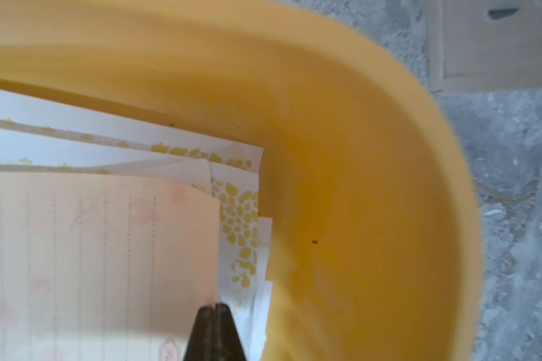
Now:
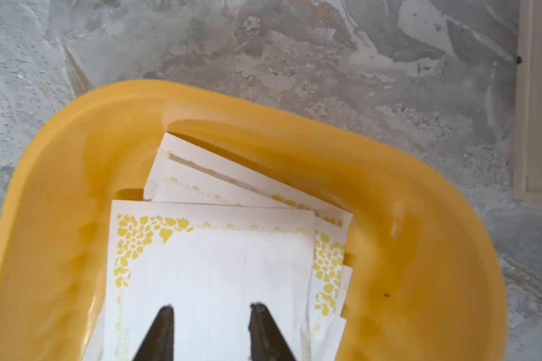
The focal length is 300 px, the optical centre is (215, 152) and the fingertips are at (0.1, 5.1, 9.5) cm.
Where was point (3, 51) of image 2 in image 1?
out of view
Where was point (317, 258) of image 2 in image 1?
[226, 217]
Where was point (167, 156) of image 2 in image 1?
out of view
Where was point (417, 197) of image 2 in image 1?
[345, 100]
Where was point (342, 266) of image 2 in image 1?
[257, 221]
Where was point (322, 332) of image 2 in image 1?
[246, 307]
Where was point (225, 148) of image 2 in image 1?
[61, 88]
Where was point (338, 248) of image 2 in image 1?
[250, 198]
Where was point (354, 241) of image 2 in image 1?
[268, 184]
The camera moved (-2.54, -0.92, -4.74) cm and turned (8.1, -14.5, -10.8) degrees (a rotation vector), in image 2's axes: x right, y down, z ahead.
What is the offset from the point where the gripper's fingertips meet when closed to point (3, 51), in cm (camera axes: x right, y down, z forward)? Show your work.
Same point in image 1: out of view, so can't triangulate
Depth by eye ≈ 17.7 cm
Right of the camera ≈ -12.5 cm
Down from the camera ≈ -5.6 cm
From the fingertips = (right, down, depth) − fingertips = (-12.5, -5.6, 17.7) − (0.1, 5.1, 9.5) = (-12.6, -10.7, 8.2) cm
Is that point where the fingertips would close? no
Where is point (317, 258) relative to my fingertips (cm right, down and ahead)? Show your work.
Same point in image 1: (226, 217)
Lens distortion: small
Corrected for the turn = (226, 217) rotated by (-8.1, 14.5, 10.8) degrees = (288, 275)
Parallax in x = 288 − 317 = -29 px
Pixels from centre = 288 − 215 = 73 px
Depth = (focal length × move right − pixels from centre × move ahead) / parallax = (300 × (-2.54) − 73 × (-4.74)) / (-29) = (-762 − (-346.02)) / (-29) = -415.98 / (-29) = 14.3 cm
Right of the camera ≈ 4.9 cm
Down from the camera ≈ 4.7 cm
From the fingertips = (right, down, depth) − fingertips = (4.9, 4.7, 14.3) − (0.1, 5.1, 9.5) = (4.8, -0.4, 4.8) cm
Is that point where the fingertips would close? no
